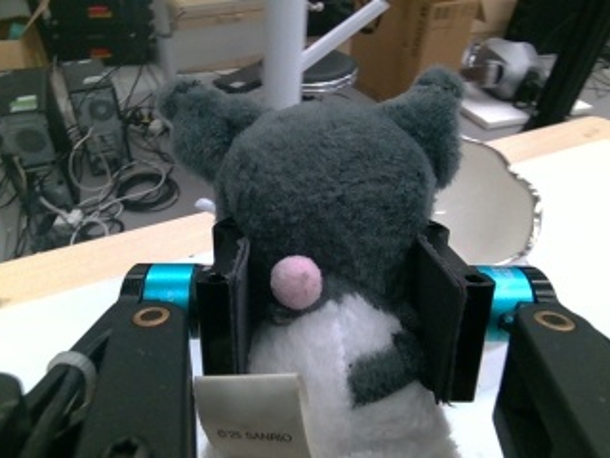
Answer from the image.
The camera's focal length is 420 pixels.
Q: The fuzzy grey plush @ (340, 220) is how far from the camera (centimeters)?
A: 8.4
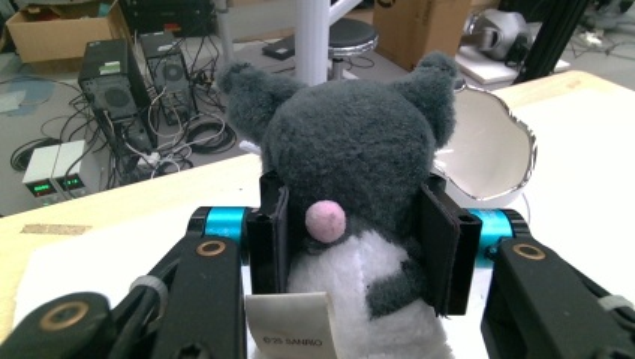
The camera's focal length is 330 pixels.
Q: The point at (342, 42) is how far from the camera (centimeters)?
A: 120.6
